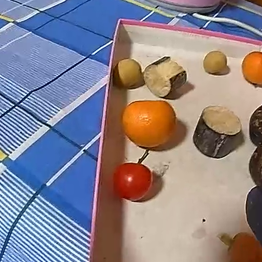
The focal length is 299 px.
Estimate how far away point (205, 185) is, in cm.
21.4
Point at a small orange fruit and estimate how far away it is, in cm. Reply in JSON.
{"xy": [245, 251], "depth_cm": 15.6}
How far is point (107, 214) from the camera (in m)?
0.18
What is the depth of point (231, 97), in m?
0.30
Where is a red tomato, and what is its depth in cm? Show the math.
Position in the image: (132, 182)
Endpoints: (113, 182), (153, 182)
Size in pixels = 153 - 113 = 40 px
Real size ≈ 2.6 cm
Distance = focal length × real size / size in pixels = 299 × 2.6 / 40 = 19.4 cm
